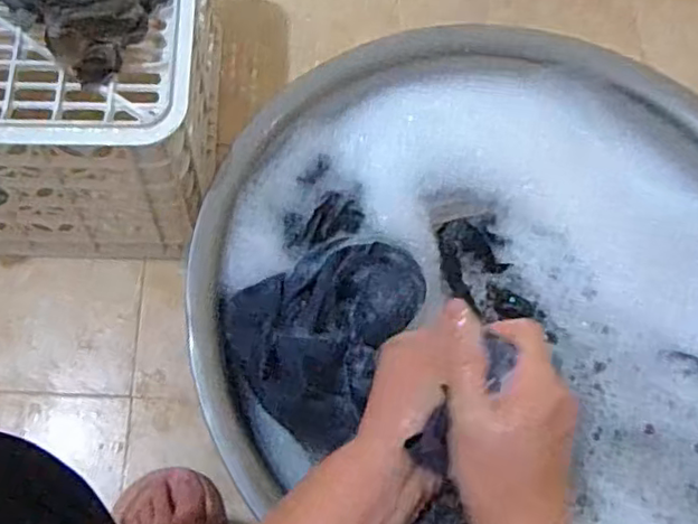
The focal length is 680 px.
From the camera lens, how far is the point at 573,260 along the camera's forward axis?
690 mm

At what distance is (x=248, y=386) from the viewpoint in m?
0.571

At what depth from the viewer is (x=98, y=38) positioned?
0.493m

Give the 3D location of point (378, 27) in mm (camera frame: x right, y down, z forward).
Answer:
(34, -304, 879)

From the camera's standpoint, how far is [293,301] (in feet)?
1.939

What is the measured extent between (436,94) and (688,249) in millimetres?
266

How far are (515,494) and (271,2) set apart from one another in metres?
0.728

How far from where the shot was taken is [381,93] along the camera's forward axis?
27.18 inches

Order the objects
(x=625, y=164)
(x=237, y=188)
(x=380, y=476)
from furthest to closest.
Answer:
(x=625, y=164) → (x=237, y=188) → (x=380, y=476)

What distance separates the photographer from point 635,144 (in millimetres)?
708

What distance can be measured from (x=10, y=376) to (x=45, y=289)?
0.100 meters

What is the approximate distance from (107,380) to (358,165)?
347 mm

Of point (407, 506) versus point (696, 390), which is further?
point (696, 390)

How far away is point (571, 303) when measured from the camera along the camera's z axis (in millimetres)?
681

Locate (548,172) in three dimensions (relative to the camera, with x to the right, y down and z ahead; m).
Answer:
(0.184, -0.088, 0.698)

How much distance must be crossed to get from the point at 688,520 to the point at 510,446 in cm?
36.1

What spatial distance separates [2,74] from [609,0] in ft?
2.539

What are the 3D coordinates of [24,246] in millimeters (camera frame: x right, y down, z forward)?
(-366, -15, 714)

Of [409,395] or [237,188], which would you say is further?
[237,188]

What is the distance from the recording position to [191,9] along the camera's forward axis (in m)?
0.553

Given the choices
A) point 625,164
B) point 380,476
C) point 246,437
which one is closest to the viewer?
point 380,476

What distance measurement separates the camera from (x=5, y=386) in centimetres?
69.6

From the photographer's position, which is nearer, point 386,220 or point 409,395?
point 409,395
